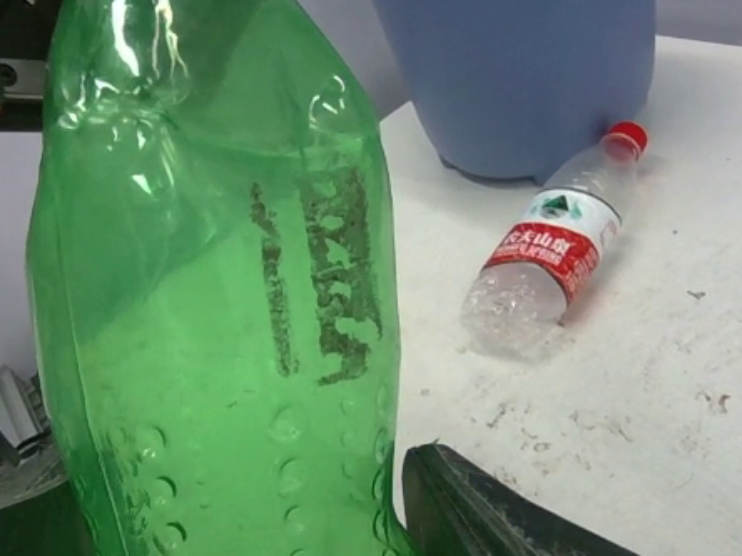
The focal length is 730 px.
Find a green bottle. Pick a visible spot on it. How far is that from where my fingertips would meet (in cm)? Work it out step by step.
Where the fingertips would meet: pixel (257, 455), depth ≈ 14.9 cm
Green bottle: pixel (211, 249), depth ≈ 9.8 cm
Ahead = object depth - fingertip depth = 9.8 - 14.9 = -5.1 cm
Right of the fingertips ≈ -0.5 cm
Down from the fingertips ≈ -3.4 cm
Straight-line distance = √(ahead² + right² + down²) = √((-5.1)² + (-0.5)² + (-3.4)²) = 6.1 cm
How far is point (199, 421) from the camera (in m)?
0.10
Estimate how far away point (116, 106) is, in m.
0.10
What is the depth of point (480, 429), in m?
0.50
